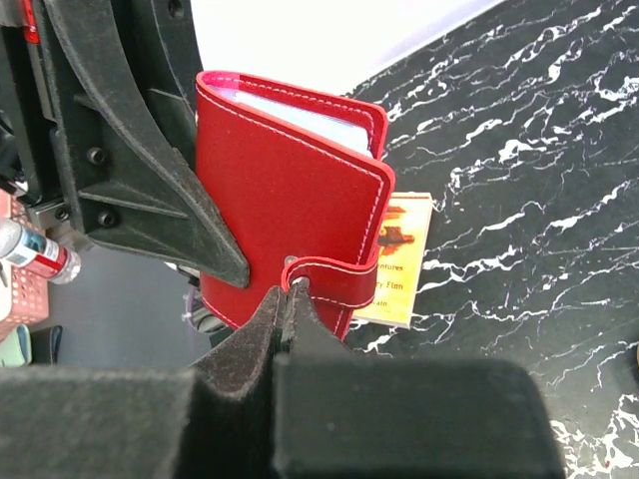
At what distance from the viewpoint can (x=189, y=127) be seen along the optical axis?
0.18 meters

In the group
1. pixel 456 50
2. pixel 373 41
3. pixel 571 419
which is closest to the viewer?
pixel 571 419

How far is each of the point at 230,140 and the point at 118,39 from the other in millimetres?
56

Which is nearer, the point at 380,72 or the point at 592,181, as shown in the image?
the point at 592,181

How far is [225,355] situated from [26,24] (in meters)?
0.14

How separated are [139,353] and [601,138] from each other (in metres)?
0.70

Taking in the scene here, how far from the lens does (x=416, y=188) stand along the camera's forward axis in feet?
1.98

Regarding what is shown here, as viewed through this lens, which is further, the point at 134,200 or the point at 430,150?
the point at 430,150

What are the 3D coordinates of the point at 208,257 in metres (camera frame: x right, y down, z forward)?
(-0.046, 0.008, 0.176)

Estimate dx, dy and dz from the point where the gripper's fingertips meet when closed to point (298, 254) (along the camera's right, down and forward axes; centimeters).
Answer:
(0.3, -1.4, 0.4)

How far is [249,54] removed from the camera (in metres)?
0.68

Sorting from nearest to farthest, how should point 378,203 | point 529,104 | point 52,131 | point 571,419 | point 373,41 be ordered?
1. point 378,203
2. point 52,131
3. point 571,419
4. point 529,104
5. point 373,41

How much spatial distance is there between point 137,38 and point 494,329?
1.486ft

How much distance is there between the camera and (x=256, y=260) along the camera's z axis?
0.551 feet

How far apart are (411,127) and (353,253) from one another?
21.98 inches

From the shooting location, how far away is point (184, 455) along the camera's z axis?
35 millimetres

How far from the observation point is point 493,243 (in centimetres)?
53.2

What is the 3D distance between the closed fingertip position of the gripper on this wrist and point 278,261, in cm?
1.6

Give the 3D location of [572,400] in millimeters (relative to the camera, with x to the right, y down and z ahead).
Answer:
(253, 161, 433)

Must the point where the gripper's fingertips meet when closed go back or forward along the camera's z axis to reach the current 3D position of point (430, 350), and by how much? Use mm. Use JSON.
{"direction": "forward", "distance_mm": 353}

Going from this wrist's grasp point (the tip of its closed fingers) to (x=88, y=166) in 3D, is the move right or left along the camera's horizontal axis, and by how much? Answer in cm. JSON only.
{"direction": "left", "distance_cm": 8.3}

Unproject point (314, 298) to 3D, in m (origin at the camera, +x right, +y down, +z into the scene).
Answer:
(-0.002, 0.021, 0.155)

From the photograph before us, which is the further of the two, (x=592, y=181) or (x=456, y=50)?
(x=456, y=50)

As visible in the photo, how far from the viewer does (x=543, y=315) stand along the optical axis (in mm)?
477

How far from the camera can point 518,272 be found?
0.51m

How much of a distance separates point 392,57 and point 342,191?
0.68 metres

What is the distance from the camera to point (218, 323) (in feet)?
2.02
